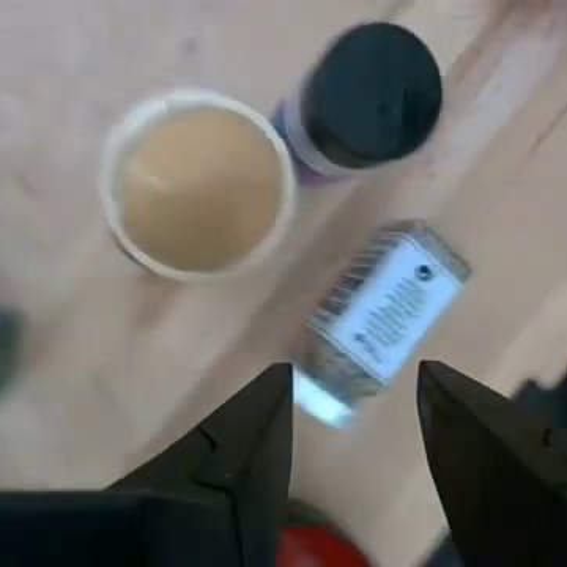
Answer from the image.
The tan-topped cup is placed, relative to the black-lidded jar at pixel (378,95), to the left in this shot.
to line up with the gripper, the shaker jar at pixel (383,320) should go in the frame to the left.
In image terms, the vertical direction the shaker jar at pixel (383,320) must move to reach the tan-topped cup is up.
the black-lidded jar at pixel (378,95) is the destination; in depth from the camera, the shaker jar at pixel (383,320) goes closer
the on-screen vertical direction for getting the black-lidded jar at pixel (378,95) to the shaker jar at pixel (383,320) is down
